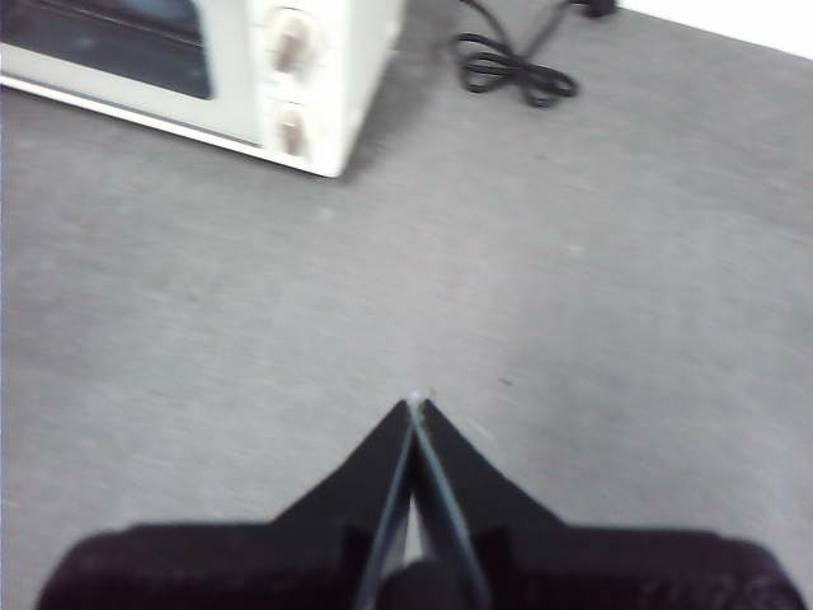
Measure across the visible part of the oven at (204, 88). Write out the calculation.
Real size ≈ 30.3 cm
Endpoints: (14, 88), (377, 88)
Size in the image = 377 - 14 = 363 px
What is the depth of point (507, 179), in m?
0.549
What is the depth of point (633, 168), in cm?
58.4
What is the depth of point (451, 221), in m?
0.514
